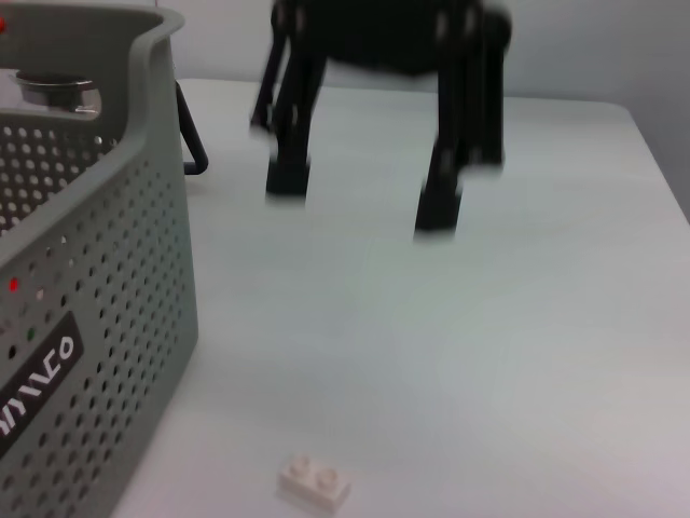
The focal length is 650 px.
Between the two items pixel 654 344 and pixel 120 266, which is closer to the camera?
pixel 120 266

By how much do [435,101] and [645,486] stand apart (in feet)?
1.875

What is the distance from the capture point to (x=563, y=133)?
2.348ft

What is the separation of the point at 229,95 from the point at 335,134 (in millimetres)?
187

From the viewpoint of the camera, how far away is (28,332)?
222 millimetres

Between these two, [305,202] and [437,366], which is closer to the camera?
[437,366]

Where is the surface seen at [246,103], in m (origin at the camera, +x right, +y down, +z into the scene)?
(-0.111, -0.194, 0.794)

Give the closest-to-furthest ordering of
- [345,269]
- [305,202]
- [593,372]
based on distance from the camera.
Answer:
[593,372]
[345,269]
[305,202]

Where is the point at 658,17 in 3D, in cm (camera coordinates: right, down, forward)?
(36.5, -28.1, 75.7)

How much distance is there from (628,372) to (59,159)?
356 millimetres

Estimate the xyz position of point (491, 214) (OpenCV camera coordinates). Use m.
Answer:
(0.129, -0.041, 0.554)

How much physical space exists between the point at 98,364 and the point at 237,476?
0.093 m

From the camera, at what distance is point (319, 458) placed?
33.0cm

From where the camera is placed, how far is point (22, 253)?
20.6 centimetres

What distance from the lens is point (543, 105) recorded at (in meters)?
0.793

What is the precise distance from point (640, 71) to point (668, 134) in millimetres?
90

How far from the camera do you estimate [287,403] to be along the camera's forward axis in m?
0.362

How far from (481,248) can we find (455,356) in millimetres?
134

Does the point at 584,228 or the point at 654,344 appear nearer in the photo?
the point at 654,344

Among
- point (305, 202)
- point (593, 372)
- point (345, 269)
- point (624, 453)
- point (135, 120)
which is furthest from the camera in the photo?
point (305, 202)

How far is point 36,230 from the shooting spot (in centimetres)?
21.3

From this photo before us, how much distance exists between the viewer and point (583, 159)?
65.5 centimetres

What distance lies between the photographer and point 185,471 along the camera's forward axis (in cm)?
32.2
